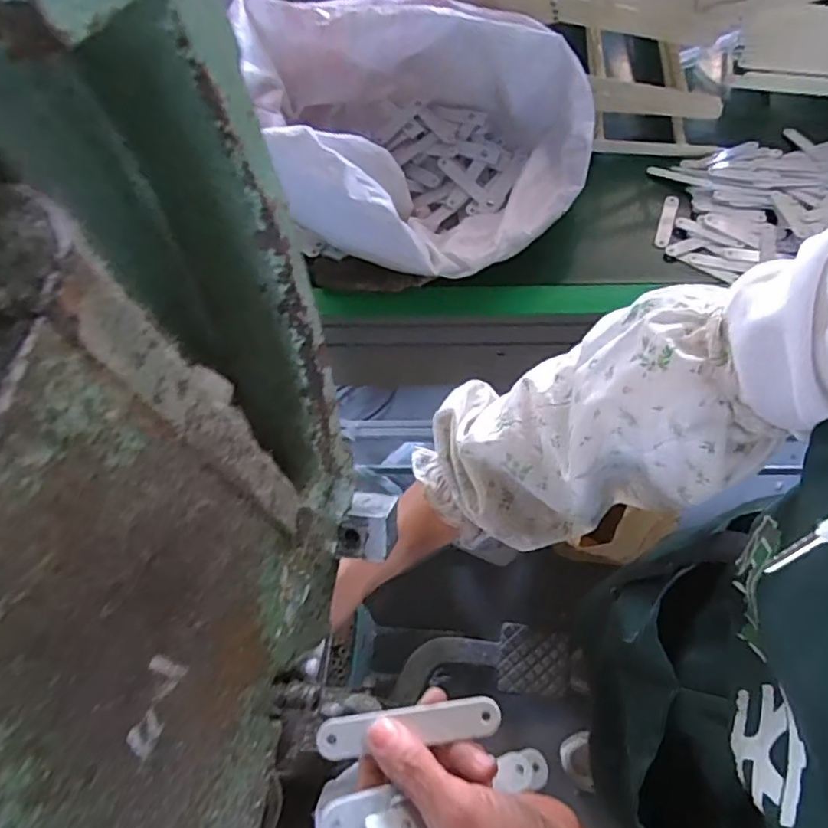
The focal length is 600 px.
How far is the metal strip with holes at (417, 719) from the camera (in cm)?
29.6
